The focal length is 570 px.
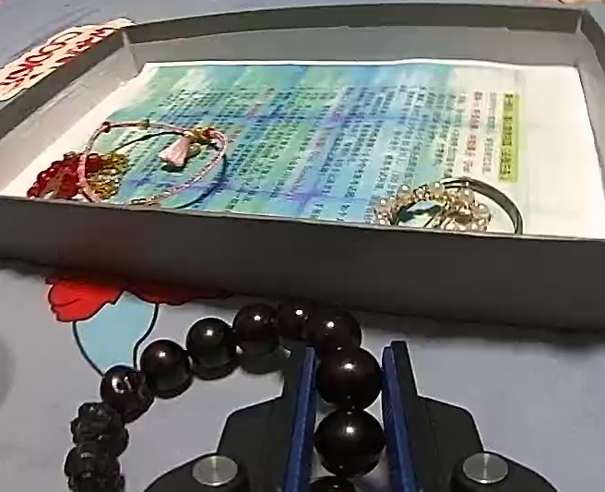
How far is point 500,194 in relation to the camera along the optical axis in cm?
20.3

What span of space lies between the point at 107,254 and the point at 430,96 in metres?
0.170

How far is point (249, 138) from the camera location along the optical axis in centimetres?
26.7

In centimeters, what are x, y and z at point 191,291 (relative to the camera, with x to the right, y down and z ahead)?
(-3.7, 1.5, 18.8)

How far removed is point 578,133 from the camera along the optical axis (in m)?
0.226

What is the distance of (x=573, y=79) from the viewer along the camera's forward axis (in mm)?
261

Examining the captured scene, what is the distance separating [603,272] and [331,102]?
182 millimetres

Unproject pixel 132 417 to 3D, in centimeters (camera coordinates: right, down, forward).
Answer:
(-4.8, 4.8, 14.9)

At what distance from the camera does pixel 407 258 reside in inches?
5.85

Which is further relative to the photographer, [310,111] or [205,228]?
[310,111]

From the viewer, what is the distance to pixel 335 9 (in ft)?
0.994

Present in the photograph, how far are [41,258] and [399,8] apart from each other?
0.223 m

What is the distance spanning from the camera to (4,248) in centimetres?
21.7

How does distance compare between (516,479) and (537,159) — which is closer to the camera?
(516,479)

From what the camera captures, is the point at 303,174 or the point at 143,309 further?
the point at 303,174

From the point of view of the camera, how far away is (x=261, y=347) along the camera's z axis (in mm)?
155

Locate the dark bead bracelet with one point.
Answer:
(259, 350)
